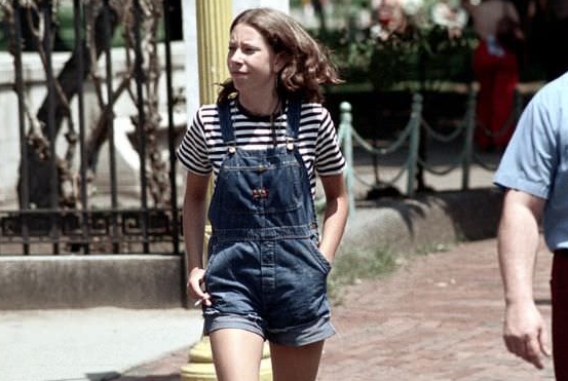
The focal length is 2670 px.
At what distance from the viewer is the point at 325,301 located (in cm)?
854

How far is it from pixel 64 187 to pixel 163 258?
224 cm

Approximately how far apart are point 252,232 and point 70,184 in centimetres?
997

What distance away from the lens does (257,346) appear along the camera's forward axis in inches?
326

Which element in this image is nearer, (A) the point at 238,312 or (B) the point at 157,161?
(A) the point at 238,312

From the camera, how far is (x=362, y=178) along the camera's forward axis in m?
20.9

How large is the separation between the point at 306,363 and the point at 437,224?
11992 mm

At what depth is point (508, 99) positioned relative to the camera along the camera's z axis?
2826 cm

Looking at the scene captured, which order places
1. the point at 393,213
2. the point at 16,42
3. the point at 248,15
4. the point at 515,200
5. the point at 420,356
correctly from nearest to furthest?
the point at 515,200 → the point at 248,15 → the point at 420,356 → the point at 16,42 → the point at 393,213

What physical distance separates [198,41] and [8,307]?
4.95 metres

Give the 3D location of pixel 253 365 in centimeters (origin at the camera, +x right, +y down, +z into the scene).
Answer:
(-10, 54, 823)

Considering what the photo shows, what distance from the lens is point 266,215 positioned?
8331 mm

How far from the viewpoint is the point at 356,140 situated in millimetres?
19809

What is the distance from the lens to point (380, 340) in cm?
1429

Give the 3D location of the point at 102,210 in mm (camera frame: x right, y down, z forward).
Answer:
(-1130, 121, 16589)

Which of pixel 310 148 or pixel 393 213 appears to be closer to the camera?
pixel 310 148

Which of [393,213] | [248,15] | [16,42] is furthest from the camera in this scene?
[393,213]

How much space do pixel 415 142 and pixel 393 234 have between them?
41.2 inches

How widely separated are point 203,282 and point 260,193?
38 cm

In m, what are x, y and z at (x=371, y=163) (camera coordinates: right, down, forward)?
(0.67, -0.21, 20.52)

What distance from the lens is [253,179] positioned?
8.35 m

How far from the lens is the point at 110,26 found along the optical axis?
58.5ft
